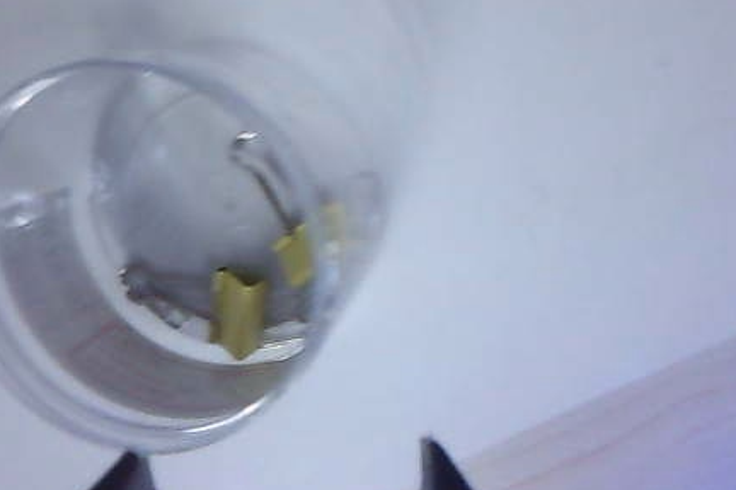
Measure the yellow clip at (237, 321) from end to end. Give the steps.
Actual span ~ 2.6 cm
Edge pixels: (235, 358), (240, 278)
Span in the image = sqrt((240 - 235)**2 + (358 - 278)**2) = 80 px
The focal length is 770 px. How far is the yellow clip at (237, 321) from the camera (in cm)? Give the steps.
Depth = focal length * actual span / span in the image = 770 * 2.6 / 80 = 25.0 cm
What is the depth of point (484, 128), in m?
0.225
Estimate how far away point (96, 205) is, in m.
0.257
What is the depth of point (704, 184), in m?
0.214
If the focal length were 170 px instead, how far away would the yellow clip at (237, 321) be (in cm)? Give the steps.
Depth = focal length * actual span / span in the image = 170 * 2.6 / 80 = 5.5 cm
